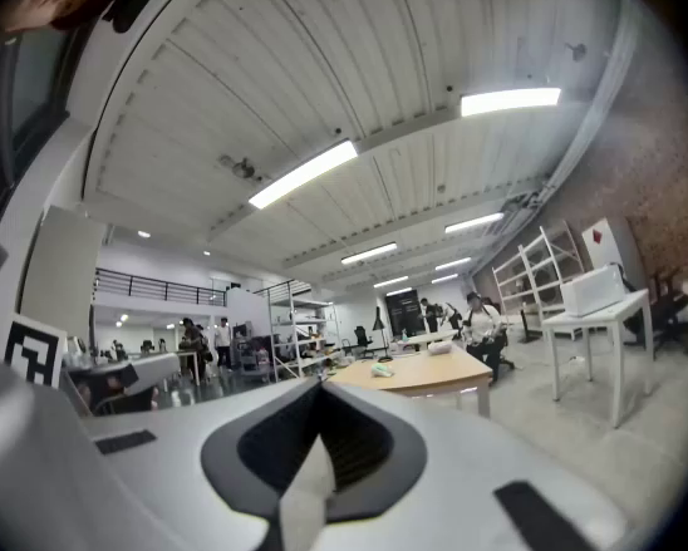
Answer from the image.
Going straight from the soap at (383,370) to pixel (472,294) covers 2.28 m.
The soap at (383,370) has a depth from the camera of 1.15 m.
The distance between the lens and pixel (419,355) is 1.59 m.
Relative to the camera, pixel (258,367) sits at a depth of 3.69 m.
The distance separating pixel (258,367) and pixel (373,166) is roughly 4.38 m.
